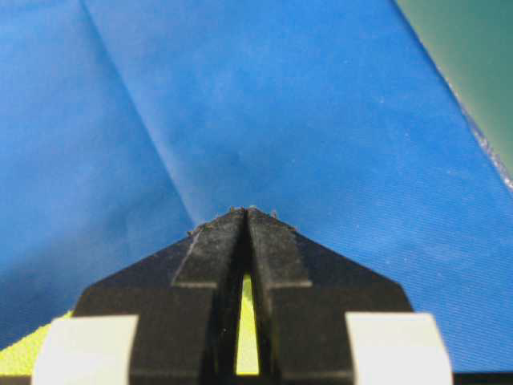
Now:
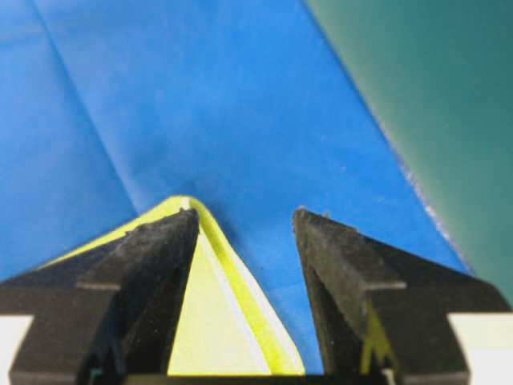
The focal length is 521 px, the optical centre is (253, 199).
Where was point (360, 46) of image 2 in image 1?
out of view
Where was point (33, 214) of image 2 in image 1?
[19, 187]
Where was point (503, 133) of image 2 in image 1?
out of view
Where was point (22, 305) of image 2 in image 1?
on the gripper
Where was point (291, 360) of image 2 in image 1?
hidden
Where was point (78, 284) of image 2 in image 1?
on the gripper
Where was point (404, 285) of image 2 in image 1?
on the gripper
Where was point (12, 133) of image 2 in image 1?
out of view
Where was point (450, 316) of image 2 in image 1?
on the gripper
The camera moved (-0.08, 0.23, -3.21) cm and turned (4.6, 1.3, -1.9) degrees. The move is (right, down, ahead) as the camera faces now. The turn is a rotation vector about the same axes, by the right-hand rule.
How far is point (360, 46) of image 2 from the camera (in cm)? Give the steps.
Same point in image 1: out of view, so can't triangulate
Depth by eye ~ 36.1 cm
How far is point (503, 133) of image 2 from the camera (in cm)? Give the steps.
Same point in image 1: out of view, so can't triangulate
Depth by eye ~ 34.9 cm
